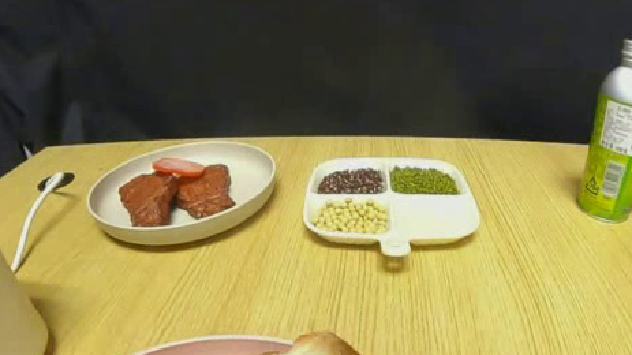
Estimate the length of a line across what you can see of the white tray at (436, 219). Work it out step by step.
Physical size: about 17.7 cm
Opposite edges: (303, 207), (478, 207)
Apparent size = 478 - 303 = 175 px
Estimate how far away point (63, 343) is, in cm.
30.0
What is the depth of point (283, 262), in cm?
38.7
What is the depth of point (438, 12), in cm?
57.3
